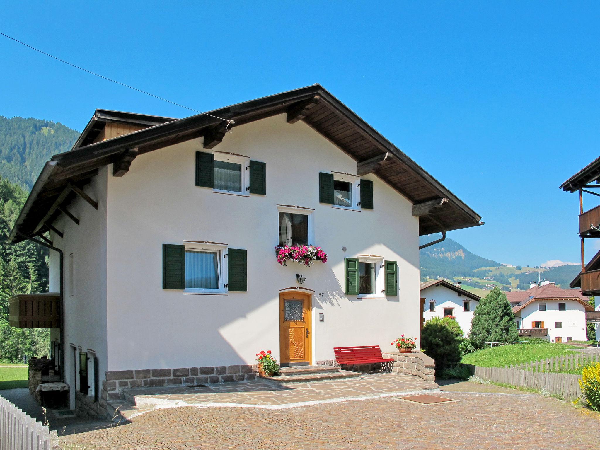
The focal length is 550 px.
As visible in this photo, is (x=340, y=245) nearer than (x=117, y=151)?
No

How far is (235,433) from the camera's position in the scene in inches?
306

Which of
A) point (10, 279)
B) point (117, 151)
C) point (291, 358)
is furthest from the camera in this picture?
point (10, 279)

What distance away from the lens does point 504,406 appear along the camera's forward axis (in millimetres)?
10625

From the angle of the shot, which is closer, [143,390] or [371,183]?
[143,390]

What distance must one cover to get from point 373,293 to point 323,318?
75.4 inches

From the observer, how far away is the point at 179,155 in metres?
12.2

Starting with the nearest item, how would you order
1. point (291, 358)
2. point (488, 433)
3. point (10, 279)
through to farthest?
point (488, 433), point (291, 358), point (10, 279)

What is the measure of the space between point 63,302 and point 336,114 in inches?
360

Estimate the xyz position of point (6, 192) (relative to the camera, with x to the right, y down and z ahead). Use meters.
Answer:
(-35.66, -3.89, 67.12)

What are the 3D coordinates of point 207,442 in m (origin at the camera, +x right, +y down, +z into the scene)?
(-1.22, 2.87, 7.31)

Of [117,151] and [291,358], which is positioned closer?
[117,151]

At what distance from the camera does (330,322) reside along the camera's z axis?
556 inches

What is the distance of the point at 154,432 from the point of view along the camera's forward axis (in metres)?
7.94

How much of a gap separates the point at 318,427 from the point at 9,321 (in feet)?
38.7

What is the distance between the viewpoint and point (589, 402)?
10914mm

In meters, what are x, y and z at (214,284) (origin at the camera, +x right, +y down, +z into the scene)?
(-1.94, 1.34, 12.52)

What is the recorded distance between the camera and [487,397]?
11.8 meters

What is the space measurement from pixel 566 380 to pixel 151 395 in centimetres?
892

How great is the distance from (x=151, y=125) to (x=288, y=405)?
24.8 ft

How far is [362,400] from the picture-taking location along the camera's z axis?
10.6 meters

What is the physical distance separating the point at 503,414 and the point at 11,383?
19.1 meters

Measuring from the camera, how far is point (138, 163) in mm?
11555
